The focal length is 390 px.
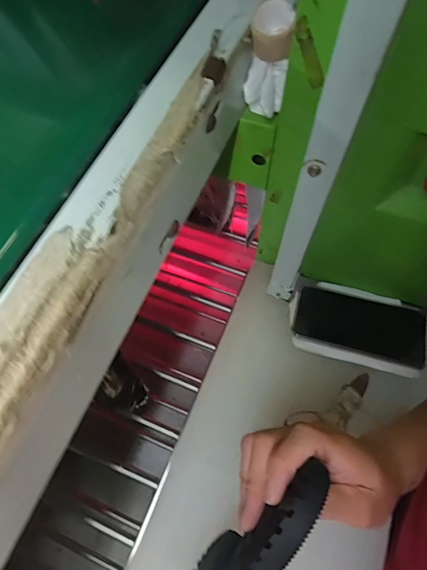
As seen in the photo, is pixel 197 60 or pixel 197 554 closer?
pixel 197 60

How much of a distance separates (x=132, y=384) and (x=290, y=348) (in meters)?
0.214

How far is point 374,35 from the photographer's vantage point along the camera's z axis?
10.27 inches

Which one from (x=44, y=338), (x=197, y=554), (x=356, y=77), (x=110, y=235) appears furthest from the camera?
(x=197, y=554)

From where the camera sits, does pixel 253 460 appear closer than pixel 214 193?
Yes

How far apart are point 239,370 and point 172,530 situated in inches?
8.37

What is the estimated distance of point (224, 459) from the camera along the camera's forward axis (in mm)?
519

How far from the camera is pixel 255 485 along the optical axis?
0.292 meters

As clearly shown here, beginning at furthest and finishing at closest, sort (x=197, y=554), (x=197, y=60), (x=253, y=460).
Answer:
(x=197, y=554)
(x=253, y=460)
(x=197, y=60)

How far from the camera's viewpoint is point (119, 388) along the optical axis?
49.9 cm

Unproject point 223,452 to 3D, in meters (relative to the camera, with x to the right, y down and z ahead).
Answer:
(0.014, 0.223, 0.520)

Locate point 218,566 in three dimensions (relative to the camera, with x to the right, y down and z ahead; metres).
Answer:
(0.004, 0.233, 0.327)

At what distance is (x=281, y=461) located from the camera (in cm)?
26.8

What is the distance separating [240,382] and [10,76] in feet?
1.578

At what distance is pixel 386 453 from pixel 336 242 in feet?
0.863

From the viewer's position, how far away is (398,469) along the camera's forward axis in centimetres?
34.7

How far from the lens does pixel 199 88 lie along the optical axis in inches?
9.90

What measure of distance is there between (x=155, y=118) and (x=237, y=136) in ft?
0.487

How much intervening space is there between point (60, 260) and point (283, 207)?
309 millimetres

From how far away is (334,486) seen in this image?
0.967 ft

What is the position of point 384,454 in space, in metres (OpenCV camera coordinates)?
(0.154, 0.152, 0.356)

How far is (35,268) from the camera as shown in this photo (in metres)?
0.195

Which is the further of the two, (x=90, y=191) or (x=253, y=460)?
(x=253, y=460)
